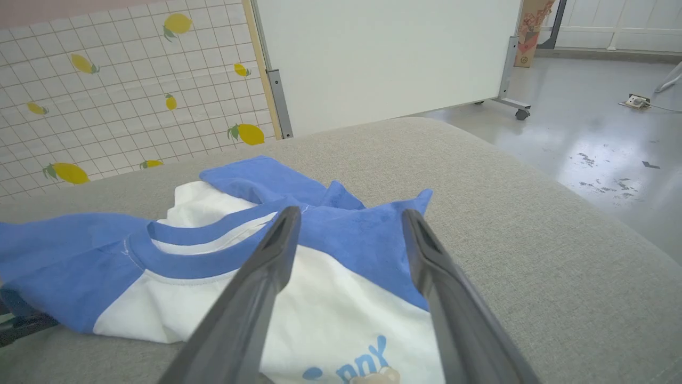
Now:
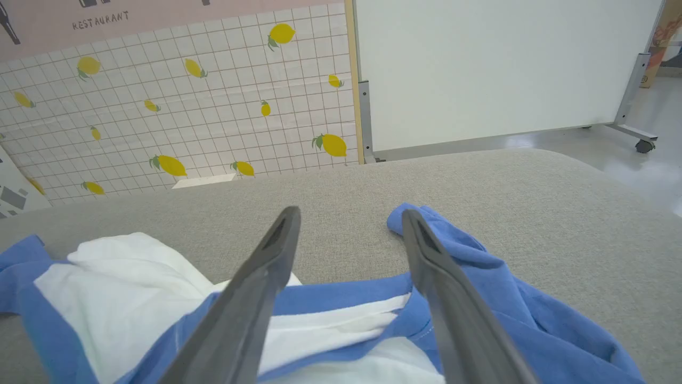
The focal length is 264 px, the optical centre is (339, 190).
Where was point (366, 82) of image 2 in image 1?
[277, 71]
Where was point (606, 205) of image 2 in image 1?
[447, 149]
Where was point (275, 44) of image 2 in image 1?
[171, 34]
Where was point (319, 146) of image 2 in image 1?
[236, 136]
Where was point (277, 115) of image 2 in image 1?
[184, 108]
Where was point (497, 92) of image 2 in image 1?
[399, 75]
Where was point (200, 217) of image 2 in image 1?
[91, 204]
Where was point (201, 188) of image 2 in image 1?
[95, 181]
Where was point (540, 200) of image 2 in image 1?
[399, 152]
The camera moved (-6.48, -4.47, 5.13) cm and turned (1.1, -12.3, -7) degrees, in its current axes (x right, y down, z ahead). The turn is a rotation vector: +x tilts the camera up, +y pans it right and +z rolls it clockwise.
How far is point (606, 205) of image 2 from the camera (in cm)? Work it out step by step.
In image 1: (447, 149)
Lens distortion: too large to triangulate
Estimated depth: about 29.2 cm
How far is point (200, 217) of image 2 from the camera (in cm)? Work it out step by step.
In image 1: (91, 204)
Lens distortion: too large to triangulate
Estimated depth: about 34.3 cm
